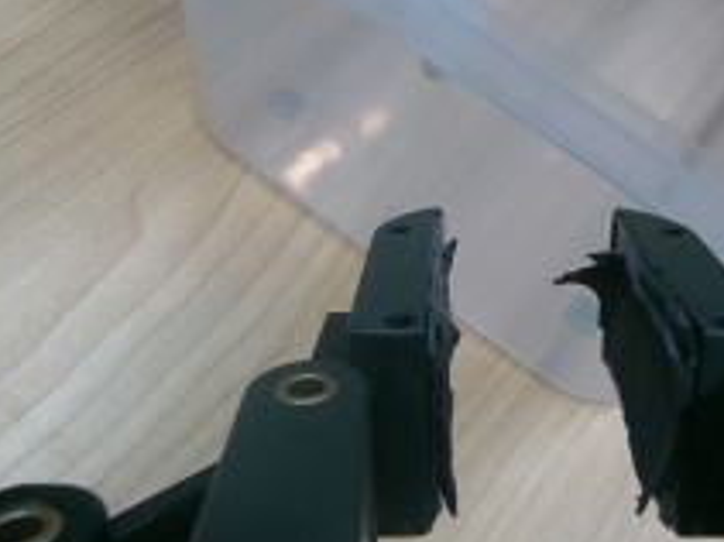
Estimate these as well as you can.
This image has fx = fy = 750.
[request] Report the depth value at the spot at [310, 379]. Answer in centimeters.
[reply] 7.9 cm
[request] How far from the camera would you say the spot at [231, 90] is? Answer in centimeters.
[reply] 21.7 cm
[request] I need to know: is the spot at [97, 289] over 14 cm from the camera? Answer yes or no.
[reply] yes
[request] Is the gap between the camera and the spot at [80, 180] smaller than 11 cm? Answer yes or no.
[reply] no
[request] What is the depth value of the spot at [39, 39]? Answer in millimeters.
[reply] 257 mm
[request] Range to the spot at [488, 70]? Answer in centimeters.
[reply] 13.8 cm
